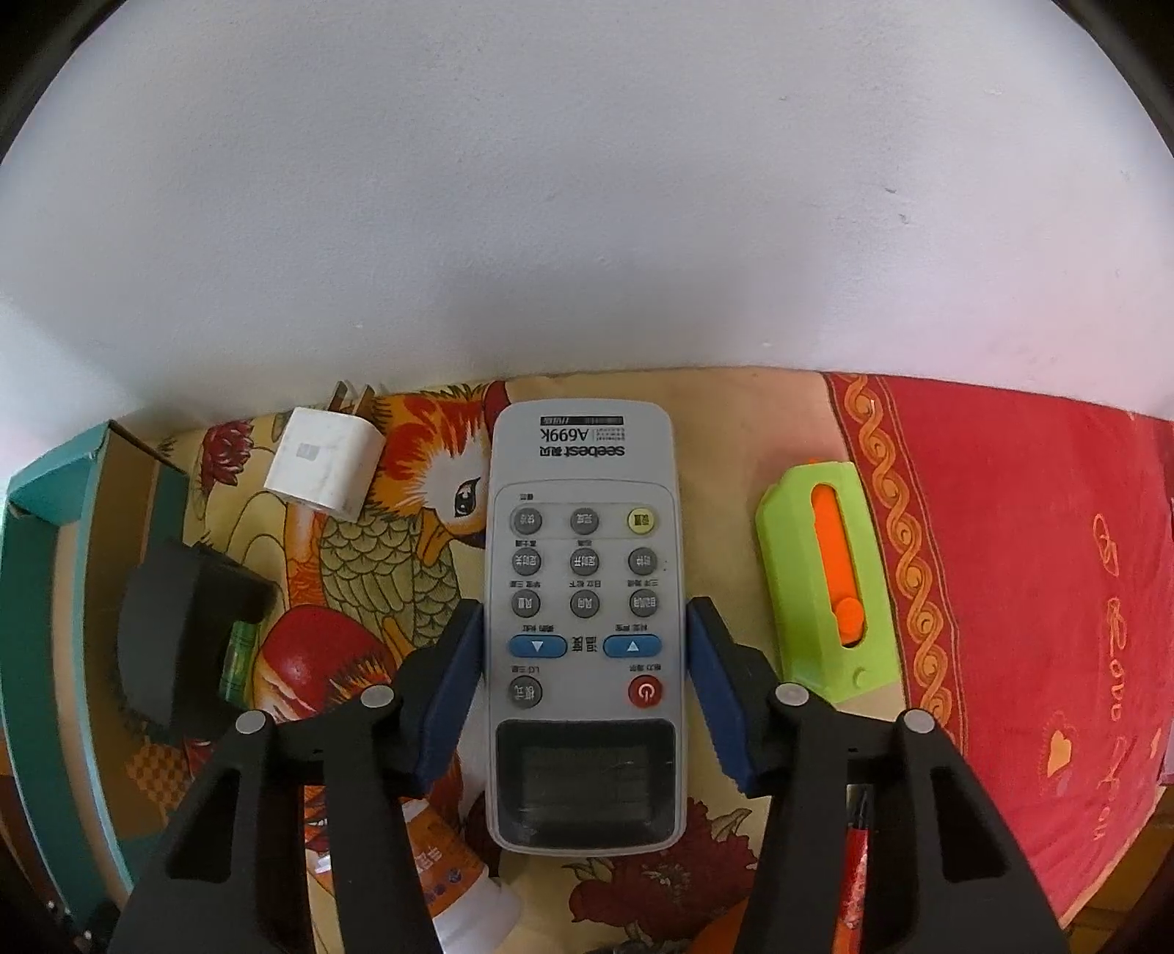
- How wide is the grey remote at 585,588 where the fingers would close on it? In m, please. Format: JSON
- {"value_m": 0.049}
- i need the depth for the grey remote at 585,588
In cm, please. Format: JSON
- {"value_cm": 10.9}
